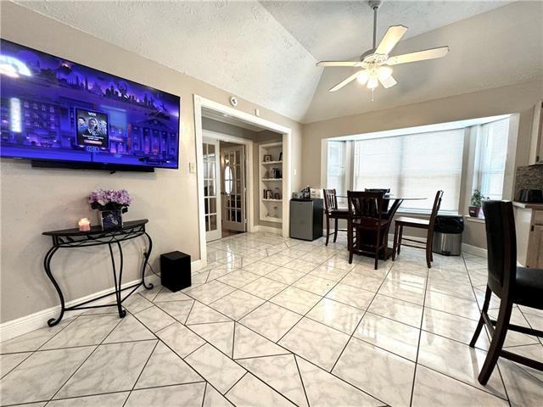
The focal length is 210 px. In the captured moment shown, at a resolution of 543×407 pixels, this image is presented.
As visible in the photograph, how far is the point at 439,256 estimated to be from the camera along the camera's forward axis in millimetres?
3258

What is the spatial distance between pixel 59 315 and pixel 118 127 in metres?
1.67

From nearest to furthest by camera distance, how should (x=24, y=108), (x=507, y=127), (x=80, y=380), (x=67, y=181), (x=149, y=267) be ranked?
(x=80, y=380), (x=24, y=108), (x=67, y=181), (x=149, y=267), (x=507, y=127)

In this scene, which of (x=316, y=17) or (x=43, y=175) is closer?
(x=43, y=175)

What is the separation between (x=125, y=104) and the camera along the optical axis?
1946mm

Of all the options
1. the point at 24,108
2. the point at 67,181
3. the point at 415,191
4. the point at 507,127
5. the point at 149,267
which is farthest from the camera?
the point at 415,191

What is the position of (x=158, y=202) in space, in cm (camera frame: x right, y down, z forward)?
(-126, -1, 235)

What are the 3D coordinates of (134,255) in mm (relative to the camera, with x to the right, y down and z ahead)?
(-1441, 549, 2209)

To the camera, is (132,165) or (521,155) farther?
(521,155)

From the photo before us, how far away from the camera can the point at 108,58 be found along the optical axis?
190cm

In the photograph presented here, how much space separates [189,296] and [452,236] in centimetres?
382

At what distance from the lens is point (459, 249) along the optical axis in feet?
10.7

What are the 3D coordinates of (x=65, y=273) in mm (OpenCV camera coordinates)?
(-1739, 592, 1775)

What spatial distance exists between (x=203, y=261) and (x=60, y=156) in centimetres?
183

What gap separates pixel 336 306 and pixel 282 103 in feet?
10.9

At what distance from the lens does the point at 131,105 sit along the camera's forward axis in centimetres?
199

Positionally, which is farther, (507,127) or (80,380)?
(507,127)

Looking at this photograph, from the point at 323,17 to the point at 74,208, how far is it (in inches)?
127

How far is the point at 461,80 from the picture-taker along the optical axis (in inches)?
115

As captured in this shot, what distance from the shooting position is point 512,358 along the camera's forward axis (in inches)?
45.0

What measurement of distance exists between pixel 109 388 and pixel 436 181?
5019 millimetres

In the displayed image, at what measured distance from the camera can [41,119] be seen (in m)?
1.54

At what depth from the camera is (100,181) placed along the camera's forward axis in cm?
191
